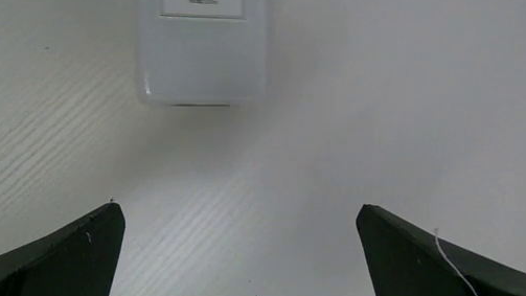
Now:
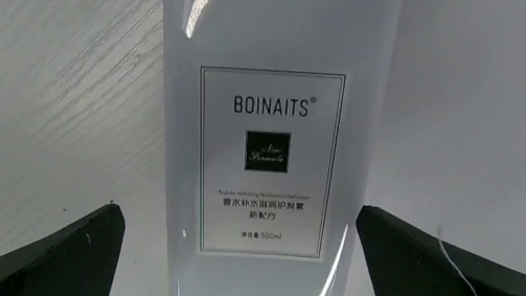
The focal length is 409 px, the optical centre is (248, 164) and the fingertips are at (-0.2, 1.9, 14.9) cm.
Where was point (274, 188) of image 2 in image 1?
out of view
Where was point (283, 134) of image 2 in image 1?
out of view
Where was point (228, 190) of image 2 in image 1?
out of view
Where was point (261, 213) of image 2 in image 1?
out of view
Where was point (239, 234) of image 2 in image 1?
[188, 1]
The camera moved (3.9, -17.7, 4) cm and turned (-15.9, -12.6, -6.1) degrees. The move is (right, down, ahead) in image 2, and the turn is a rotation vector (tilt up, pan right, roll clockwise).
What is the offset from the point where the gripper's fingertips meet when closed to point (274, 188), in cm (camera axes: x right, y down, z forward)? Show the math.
Match in image 1: out of view, so can't triangulate
Depth by eye ≈ 14.2 cm
Right of the camera = (x - centre x) × depth / focal length = (274 - 248) × 14.2 / 409 = 0.9 cm
Down from the camera = (y - centre y) × depth / focal length = (188 - 164) × 14.2 / 409 = 0.8 cm
Offset = (right, down, depth) - fingertips = (0.9, 0.8, 14.2) - (-0.2, 1.9, 14.9) = (1.1, -1.1, -0.7) cm
Would closing now pinch that exact spot? maybe
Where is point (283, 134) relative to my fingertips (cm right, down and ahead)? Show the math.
Match in image 1: out of view, so can't triangulate
Depth by eye ≈ 13.4 cm
Right of the camera = (x - centre x) × depth / focal length = (283 - 248) × 13.4 / 409 = 1.1 cm
Down from the camera = (y - centre y) × depth / focal length = (134 - 164) × 13.4 / 409 = -1.0 cm
Offset = (right, down, depth) - fingertips = (1.1, -1.0, 13.4) - (-0.2, 1.9, 14.9) = (1.3, -2.9, -1.5) cm
Would closing now pinch that exact spot? no
